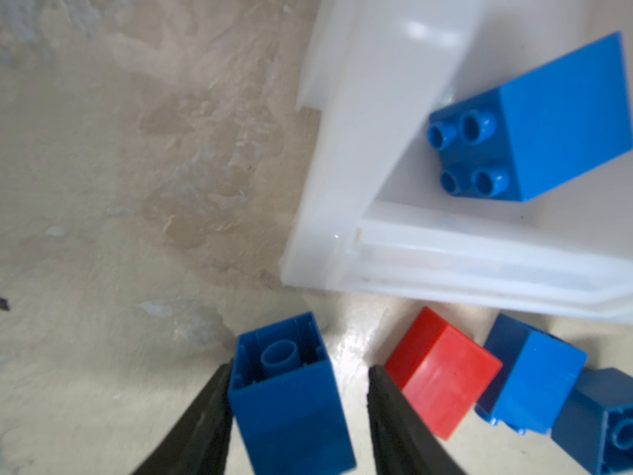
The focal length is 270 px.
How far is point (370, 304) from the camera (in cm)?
11.4
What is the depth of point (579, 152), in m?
0.077
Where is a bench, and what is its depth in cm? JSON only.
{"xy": [59, 164], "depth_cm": 9.2}
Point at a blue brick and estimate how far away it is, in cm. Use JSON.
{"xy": [285, 403], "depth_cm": 8.0}
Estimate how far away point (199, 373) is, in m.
0.109
